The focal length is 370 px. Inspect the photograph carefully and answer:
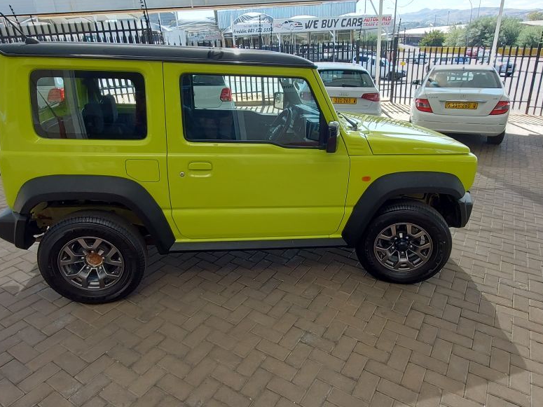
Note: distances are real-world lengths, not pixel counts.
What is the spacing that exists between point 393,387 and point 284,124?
2003mm

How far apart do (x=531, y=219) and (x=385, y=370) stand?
11.3 feet

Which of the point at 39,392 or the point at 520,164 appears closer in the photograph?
the point at 39,392

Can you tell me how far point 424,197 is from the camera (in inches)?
137

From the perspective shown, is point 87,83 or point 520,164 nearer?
point 87,83

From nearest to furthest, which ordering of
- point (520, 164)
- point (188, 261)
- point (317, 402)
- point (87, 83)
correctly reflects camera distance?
point (317, 402), point (87, 83), point (188, 261), point (520, 164)

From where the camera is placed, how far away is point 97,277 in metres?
3.07

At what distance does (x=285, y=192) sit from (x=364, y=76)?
575 cm

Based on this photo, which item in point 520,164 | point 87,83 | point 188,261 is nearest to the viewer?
point 87,83

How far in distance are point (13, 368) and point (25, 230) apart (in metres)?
0.97

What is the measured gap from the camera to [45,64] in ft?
8.31

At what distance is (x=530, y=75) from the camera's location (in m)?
21.3

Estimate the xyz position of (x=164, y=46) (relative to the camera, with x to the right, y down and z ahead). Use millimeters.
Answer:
(-770, -1127, 2671)

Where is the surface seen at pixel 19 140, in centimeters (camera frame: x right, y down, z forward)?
(-177, -44, 262)

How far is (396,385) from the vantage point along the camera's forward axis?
2.36 metres

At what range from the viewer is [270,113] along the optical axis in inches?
117

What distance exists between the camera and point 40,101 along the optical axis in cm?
261

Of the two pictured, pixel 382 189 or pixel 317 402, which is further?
pixel 382 189

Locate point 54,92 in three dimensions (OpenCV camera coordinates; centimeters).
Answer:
(-154, -78, 264)

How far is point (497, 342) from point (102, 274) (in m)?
3.07

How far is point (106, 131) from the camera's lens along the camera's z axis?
274 cm

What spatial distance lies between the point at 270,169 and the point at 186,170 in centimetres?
64

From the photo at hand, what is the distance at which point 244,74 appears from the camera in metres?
2.75
